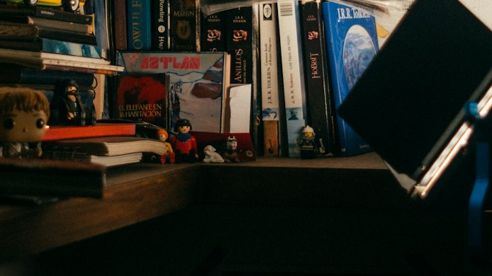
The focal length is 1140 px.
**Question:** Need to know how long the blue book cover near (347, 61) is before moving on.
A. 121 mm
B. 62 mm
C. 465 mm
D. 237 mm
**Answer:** D. 237 mm

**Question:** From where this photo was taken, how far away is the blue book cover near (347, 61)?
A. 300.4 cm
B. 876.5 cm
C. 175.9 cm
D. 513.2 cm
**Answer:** C. 175.9 cm

